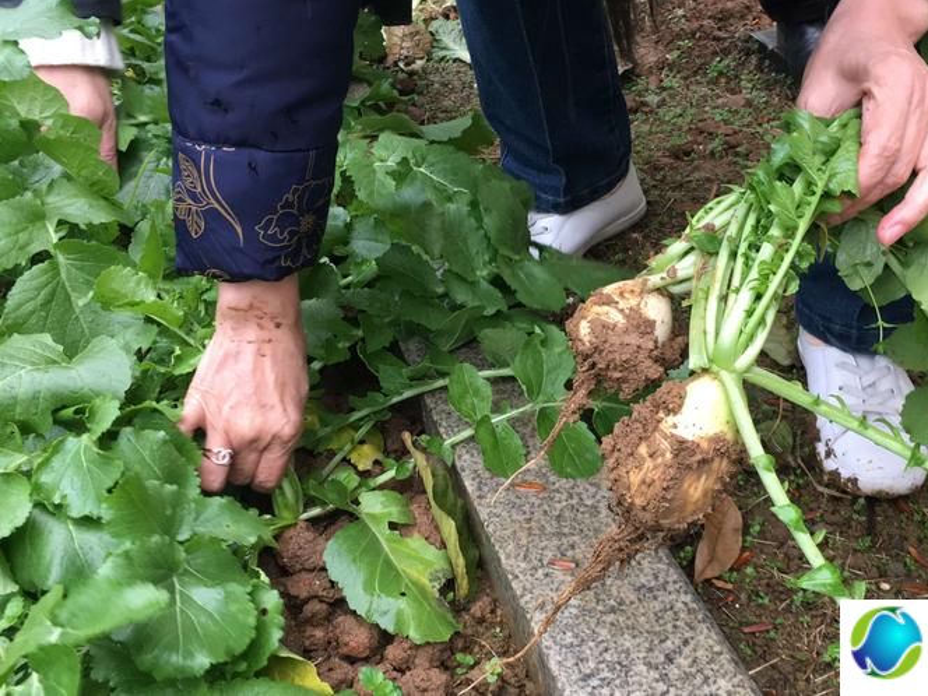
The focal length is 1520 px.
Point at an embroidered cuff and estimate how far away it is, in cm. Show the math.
Location: (249, 208)
Edge pixels: (174, 215), (330, 201)
Apparent size = sqrt((330 - 174)^2 + (215 - 201)^2) = 157 px
True size ≈ 11.3 cm
Distance from the camera = focal length * true size / apparent size = 1520 * 11.3 / 157 = 109.4 cm
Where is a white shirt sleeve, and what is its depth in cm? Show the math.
Location: (76, 49)
Edge pixels: (18, 45), (119, 51)
Apparent size = sqrt((119 - 18)^2 + (51 - 45)^2) = 101 px
True size ≈ 9.1 cm
Distance from the camera = focal length * true size / apparent size = 1520 * 9.1 / 101 = 137.0 cm
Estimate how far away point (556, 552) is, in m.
1.188
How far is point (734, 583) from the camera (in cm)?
127.9
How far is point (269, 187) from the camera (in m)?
1.082
